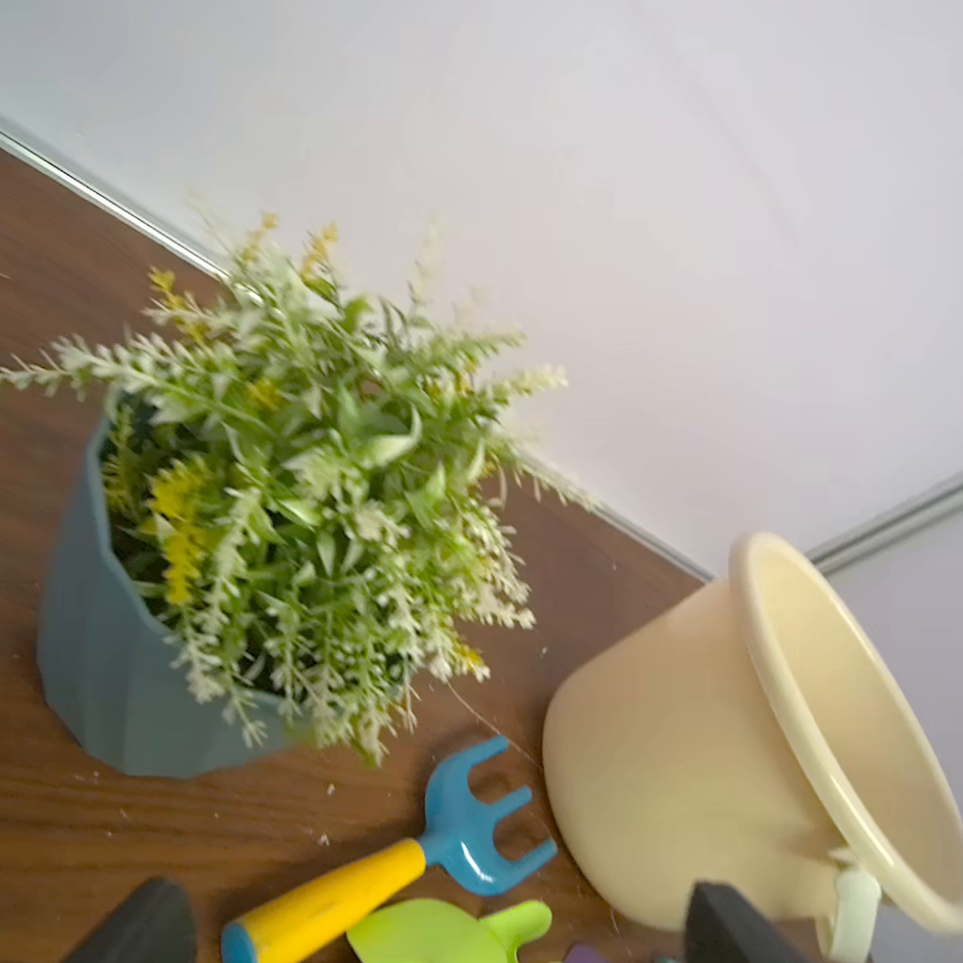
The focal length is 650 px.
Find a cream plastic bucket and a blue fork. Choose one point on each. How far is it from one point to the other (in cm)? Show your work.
Cream plastic bucket: at (740, 759), depth: about 33.1 cm
Blue fork: at (317, 912), depth: about 27.6 cm
Gap across the image: about 21.0 cm
Depth gap = 33.1 - 27.6 = 5.5 cm
Straight-line distance = sqrt(gap across the image^2 + depth gap^2) = sqrt(21.0^2 + 5.5^2) = 21.7 cm
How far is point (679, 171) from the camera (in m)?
0.479
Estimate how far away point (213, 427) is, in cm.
17.9
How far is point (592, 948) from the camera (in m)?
0.396
